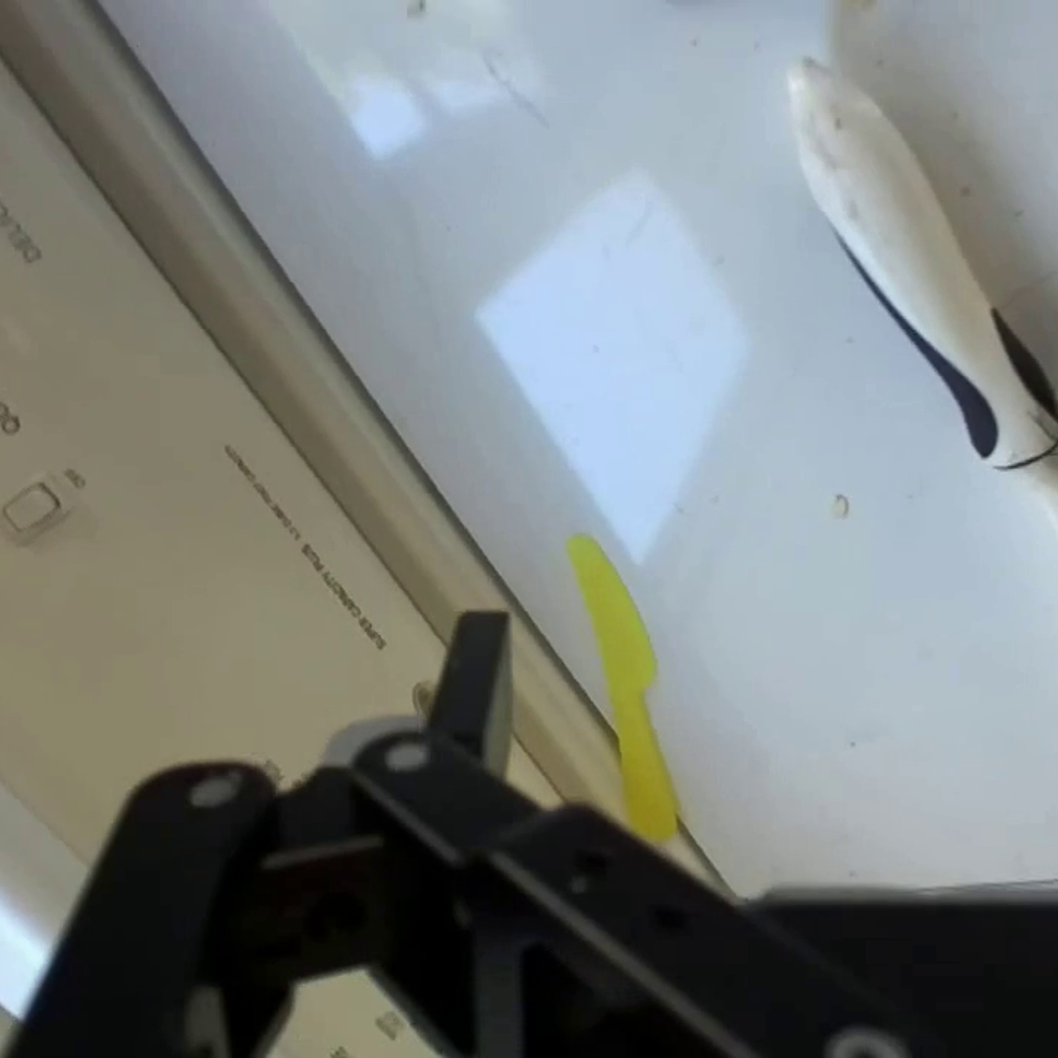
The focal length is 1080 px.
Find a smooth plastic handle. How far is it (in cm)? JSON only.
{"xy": [867, 181], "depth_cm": 27.1}
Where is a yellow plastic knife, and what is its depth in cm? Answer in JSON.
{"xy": [625, 648], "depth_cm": 43.7}
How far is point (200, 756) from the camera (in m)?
0.390
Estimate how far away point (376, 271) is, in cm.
37.3
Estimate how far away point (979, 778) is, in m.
0.410
